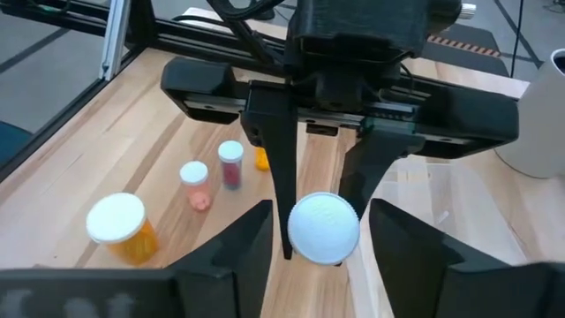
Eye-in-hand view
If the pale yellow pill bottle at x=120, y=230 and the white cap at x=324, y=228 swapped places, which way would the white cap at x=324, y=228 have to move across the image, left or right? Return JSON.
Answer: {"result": "left"}
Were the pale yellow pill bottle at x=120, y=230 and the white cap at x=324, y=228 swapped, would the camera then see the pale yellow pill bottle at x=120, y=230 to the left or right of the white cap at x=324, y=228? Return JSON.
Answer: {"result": "right"}
